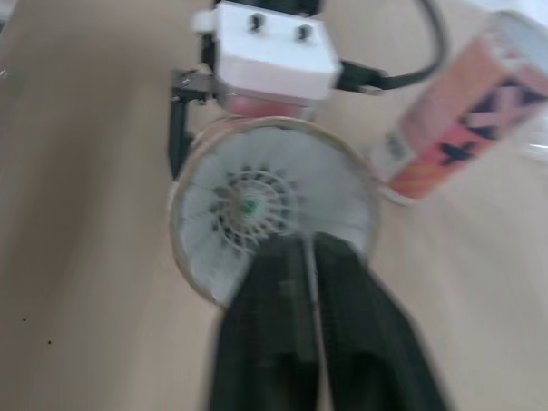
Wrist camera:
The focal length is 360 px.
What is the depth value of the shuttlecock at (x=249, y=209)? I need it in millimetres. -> Approximately 131 millimetres.
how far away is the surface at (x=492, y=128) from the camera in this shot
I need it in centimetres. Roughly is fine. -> It's 24 centimetres away.
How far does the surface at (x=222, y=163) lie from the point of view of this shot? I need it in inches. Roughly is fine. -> 4 inches from the camera.
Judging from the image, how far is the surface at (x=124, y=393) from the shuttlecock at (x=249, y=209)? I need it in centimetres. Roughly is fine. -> I'd say 13 centimetres.
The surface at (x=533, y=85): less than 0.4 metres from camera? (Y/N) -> Y.
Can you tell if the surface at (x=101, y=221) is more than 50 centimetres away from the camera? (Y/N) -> N.
